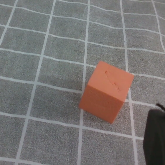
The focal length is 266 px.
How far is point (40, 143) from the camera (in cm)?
21.5
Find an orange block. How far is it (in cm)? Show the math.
Position in the image: (107, 91)
Endpoints: (94, 115), (118, 68)
Size in the image = √((118 - 94)² + (115 - 68)²) = 53 px
True size ≈ 4.6 cm
Depth = focal length × true size / size in the image = 266 × 4.6 / 53 = 23.1 cm
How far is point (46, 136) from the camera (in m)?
0.220
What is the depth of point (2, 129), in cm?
21.7
